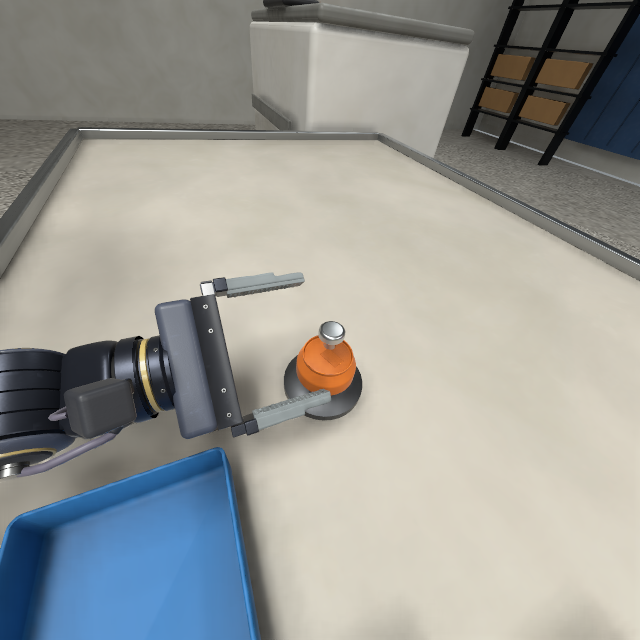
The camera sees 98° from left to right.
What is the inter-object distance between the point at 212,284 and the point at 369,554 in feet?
0.895

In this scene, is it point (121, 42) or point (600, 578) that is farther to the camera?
point (121, 42)

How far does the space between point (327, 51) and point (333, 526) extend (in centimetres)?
149.6

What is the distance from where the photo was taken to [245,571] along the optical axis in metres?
0.197

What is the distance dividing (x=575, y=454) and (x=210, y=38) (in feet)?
19.252

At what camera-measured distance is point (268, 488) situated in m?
0.270

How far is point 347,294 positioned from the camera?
19.34 inches

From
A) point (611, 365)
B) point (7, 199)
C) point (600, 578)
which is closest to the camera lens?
point (600, 578)

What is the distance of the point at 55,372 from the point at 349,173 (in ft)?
3.197

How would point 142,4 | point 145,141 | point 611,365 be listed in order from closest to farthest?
point 611,365 → point 145,141 → point 142,4

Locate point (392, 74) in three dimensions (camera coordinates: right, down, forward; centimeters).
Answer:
(32.1, -108.5, 122.7)

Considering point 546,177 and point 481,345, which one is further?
point 546,177

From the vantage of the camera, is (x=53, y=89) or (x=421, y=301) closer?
(x=421, y=301)

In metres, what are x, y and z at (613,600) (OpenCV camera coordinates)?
(0.248, 0.237, 0.235)

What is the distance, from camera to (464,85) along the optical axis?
5798 millimetres

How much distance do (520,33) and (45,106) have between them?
8333 mm

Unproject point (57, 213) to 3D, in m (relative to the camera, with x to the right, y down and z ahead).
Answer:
(-0.562, -0.228, 0.595)

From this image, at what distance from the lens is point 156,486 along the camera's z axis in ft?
0.819

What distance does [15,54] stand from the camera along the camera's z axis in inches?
135.78

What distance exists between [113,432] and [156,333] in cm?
21.0

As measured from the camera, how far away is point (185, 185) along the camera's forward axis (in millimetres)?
759

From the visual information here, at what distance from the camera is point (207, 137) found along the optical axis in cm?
108.1

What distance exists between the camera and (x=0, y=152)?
115.40 inches
